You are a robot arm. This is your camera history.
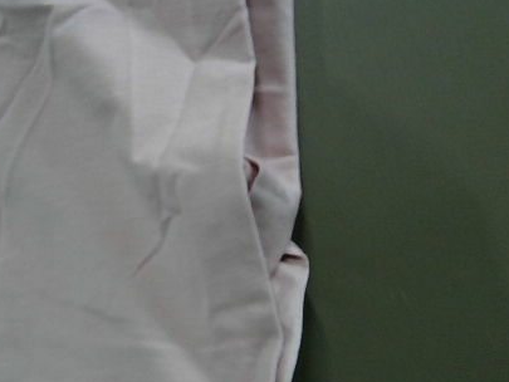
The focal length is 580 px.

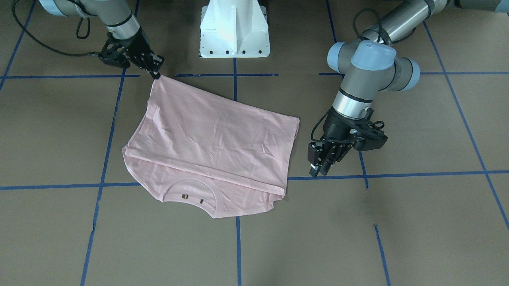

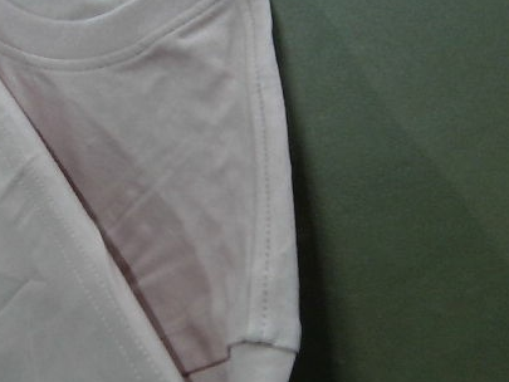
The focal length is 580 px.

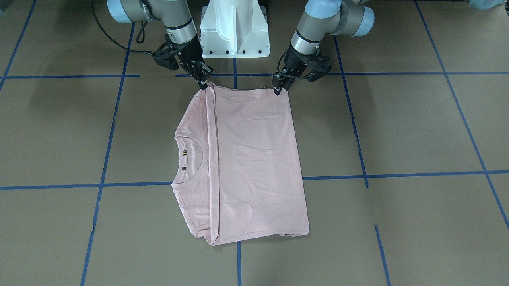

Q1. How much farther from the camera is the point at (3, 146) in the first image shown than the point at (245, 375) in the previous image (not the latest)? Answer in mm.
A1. 51 mm

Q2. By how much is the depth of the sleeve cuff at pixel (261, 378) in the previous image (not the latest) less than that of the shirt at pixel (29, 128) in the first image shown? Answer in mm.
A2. 51 mm

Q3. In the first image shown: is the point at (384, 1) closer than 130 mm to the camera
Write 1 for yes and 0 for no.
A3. 0

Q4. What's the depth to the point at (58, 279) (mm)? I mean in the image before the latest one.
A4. 223 mm

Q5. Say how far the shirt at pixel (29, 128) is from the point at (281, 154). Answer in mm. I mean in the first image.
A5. 103 mm

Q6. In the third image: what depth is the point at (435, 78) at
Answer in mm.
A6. 201 mm

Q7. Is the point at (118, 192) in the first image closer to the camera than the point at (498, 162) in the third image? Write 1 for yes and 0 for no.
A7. 0

